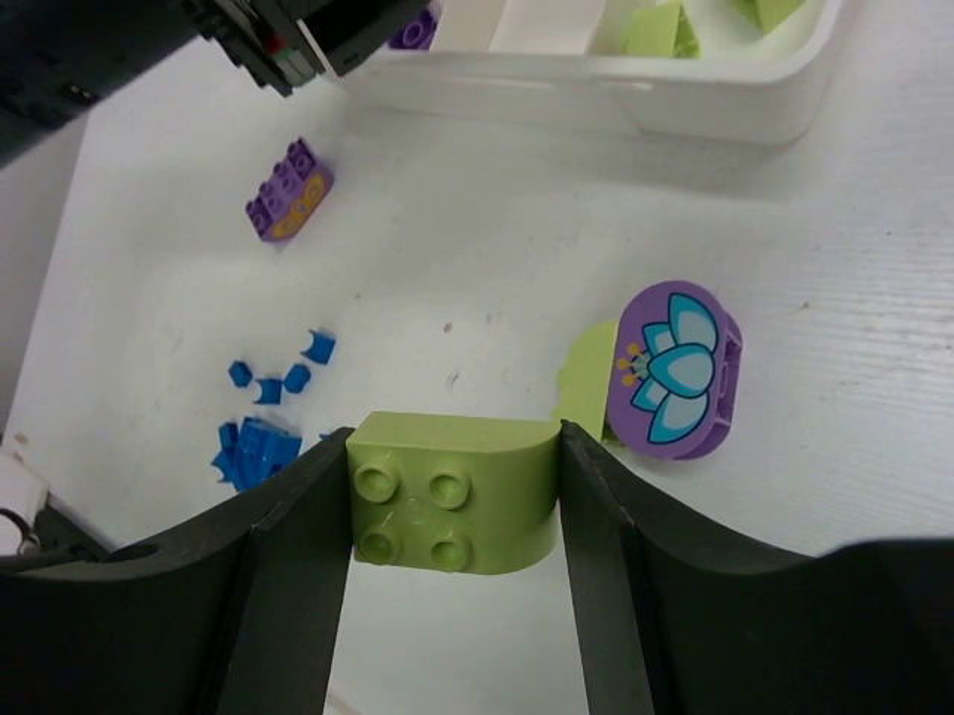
Check whether the green brick at (452, 492) measures more than 92 millimetres from side to side. Answer: no
How far does the camera sit from the green brick at (452, 492) (mm)? Number only. Answer: 124
